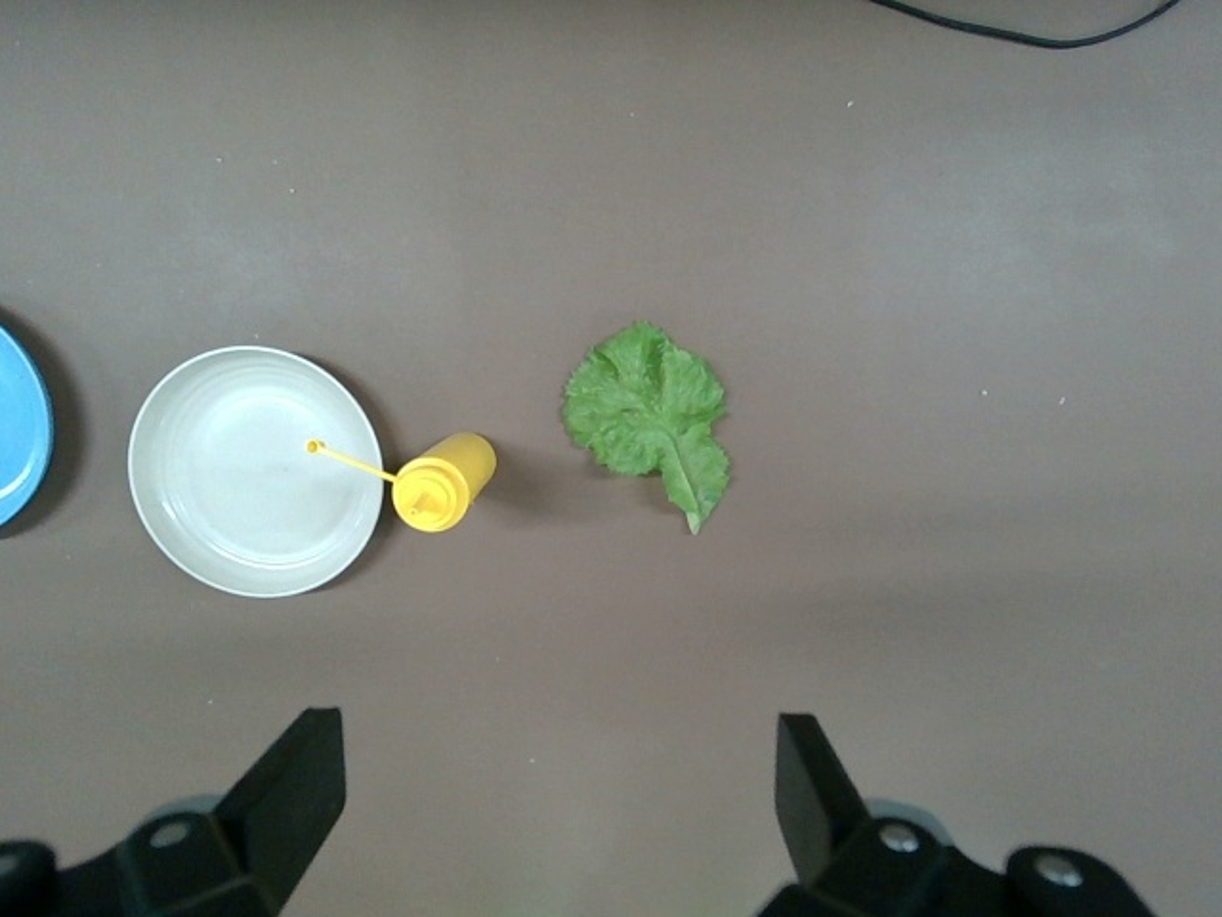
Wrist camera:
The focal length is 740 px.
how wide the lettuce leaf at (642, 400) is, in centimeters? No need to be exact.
The breadth of the lettuce leaf at (642, 400) is about 14 cm.

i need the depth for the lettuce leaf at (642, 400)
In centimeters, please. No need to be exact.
The lettuce leaf at (642, 400) sits 57 cm from the camera.

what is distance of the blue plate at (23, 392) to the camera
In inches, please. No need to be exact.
The blue plate at (23, 392) sits 22 in from the camera.

